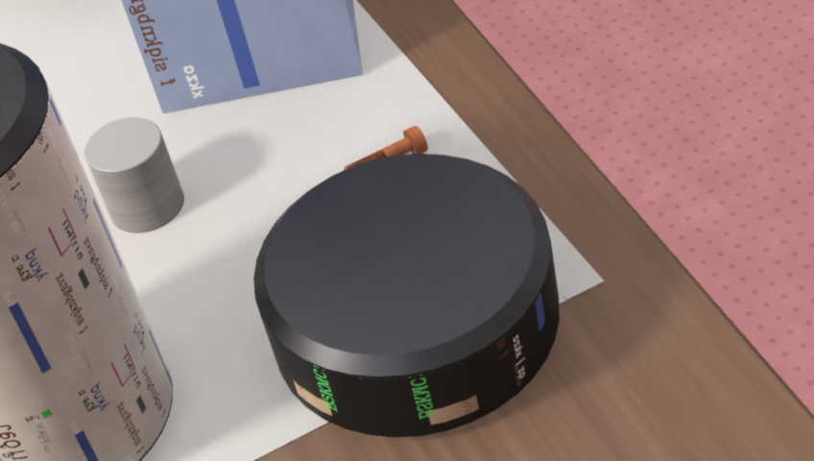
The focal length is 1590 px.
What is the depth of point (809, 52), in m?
1.679
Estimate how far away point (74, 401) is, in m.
0.418
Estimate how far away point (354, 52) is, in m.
0.547
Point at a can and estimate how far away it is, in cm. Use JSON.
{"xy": [409, 294], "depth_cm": 43.3}
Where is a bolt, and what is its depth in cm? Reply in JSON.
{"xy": [401, 146], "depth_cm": 51.7}
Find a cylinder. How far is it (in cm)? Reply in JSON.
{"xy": [134, 175], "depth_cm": 50.0}
